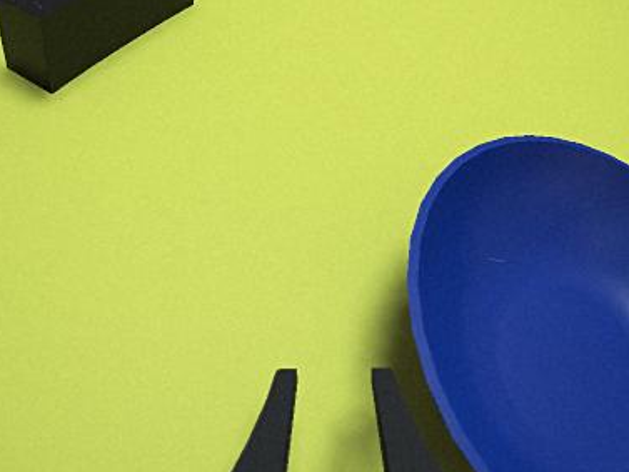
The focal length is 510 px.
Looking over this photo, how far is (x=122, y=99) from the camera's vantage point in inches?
8.05

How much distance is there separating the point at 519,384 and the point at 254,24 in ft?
0.72

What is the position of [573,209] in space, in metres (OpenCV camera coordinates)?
(0.107, -0.010, 0.190)

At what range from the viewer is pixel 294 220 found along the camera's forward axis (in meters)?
0.18

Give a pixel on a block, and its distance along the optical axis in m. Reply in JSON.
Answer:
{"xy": [94, 5], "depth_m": 0.192}

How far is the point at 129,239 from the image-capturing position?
0.17 meters

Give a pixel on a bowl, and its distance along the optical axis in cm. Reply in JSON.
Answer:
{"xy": [593, 354], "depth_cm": 16.7}

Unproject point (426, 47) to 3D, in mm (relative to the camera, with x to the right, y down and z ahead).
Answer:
(66, -111, 279)

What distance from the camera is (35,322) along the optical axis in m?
0.14

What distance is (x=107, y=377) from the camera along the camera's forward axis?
0.14 metres

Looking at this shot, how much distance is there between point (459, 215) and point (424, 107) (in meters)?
0.10

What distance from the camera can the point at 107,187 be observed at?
0.18 m

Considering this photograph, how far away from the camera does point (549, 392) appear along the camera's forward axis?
0.15 meters

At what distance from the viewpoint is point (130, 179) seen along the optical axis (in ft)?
0.59
